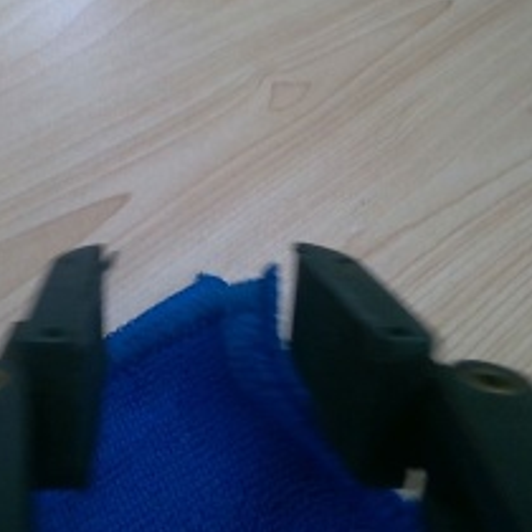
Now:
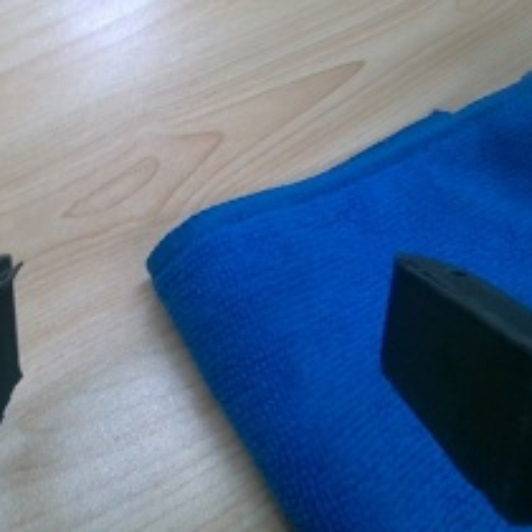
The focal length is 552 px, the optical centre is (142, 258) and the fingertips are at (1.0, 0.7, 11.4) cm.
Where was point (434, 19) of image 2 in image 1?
[237, 123]
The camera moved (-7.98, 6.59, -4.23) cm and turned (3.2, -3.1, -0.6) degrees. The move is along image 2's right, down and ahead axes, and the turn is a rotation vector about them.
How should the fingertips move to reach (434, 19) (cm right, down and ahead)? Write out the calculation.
Same point in image 1: (237, 123)
Lens distortion: small
Without the rotation = (237, 123) rotated by (-3.2, 3.1, 0.6) degrees = (268, 155)
Parallax in x = 268 - 434 = -166 px
Pixels from centre = 268 - 142 = 126 px
Depth = (focal length * move right - pixels from centre * move ahead) / parallax = (552 * (-7.98) - 126 * (-4.23)) / (-166) = (-4404.96 - (-532.98)) / (-166) = -3871.98 / (-166) = 23.3 cm
Right of the camera = (x - centre x) * depth / focal length = (434 - 142) * 23.3 / 552 = 12.3 cm
Down from the camera = (y - centre y) * depth / focal length = (19 - 258) * 23.3 / 552 = -10.1 cm
Offset = (right, down, depth) - fingertips = (12.3, -10.1, 23.3) - (1.0, 0.7, 11.4) = (11.3, -10.8, 11.9) cm
Between the fingers? no
